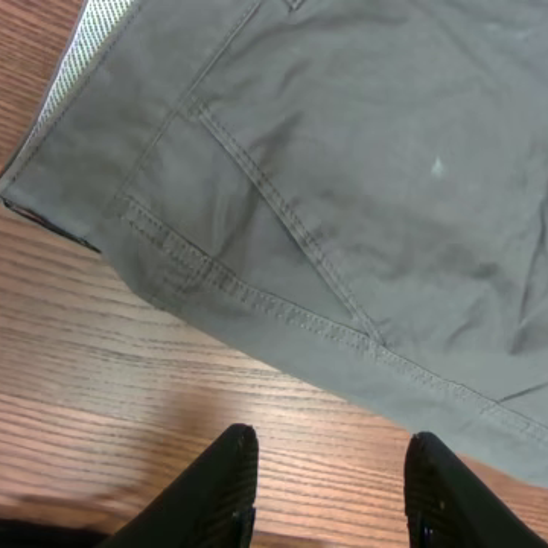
Tell the distance of the fingers tips to the grey cloth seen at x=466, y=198.
~7.1 inches
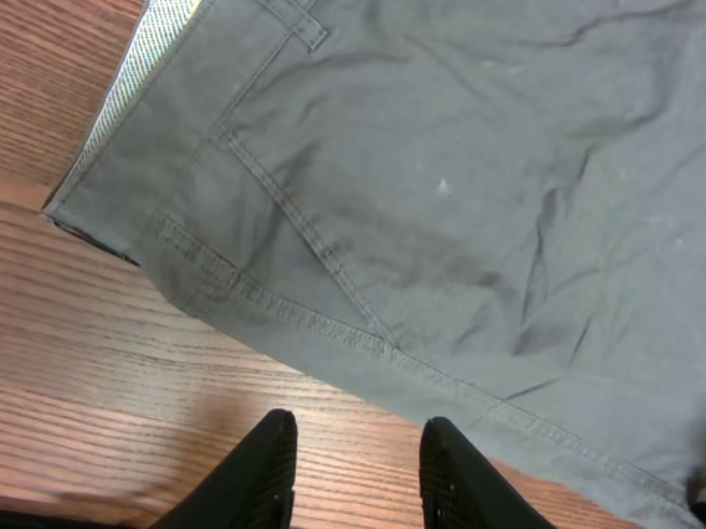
Tell the distance of the fingers tips to the grey cloth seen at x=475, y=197.
~7.5 inches
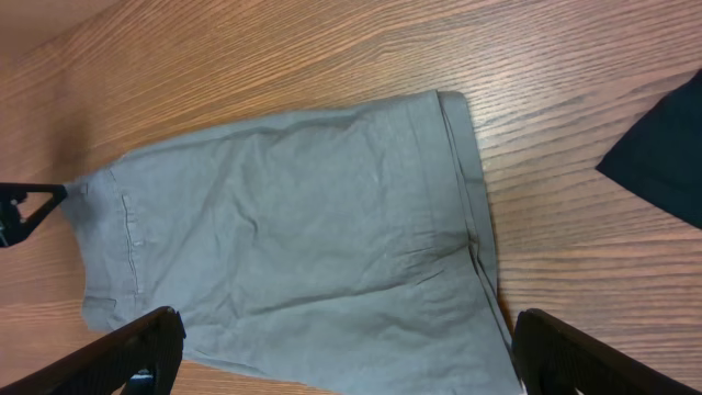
Tell the distance of the fingers tips to the grey garment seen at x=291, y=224.
~11.5 inches
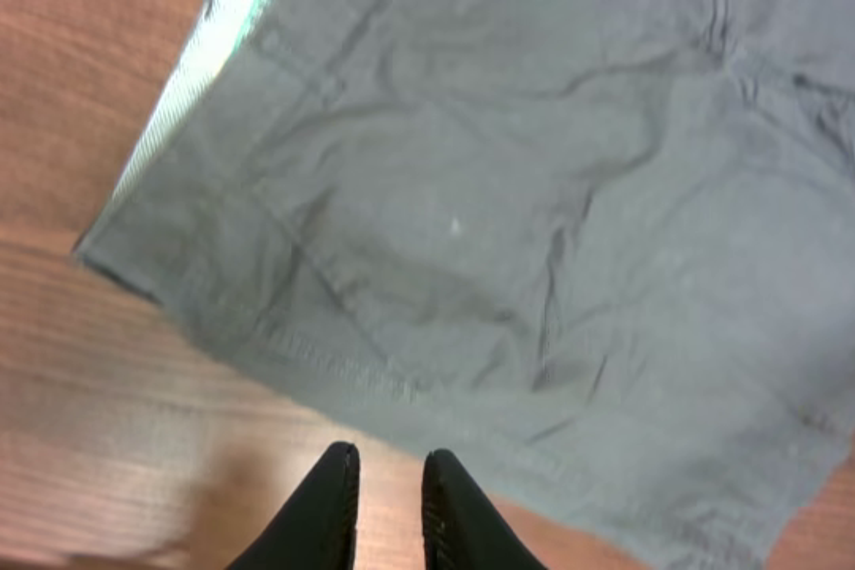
Tell the distance of the fingers tips to the grey cloth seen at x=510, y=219.
~8.8 inches
